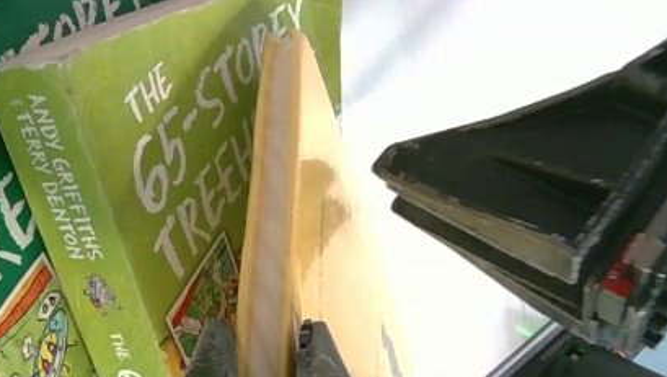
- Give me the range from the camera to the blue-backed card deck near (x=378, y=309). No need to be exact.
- Not in view.
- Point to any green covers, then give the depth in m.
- (x=147, y=167), 0.17 m
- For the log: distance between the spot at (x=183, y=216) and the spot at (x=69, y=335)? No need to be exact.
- 0.04 m.
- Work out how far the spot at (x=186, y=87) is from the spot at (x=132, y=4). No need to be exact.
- 0.04 m.
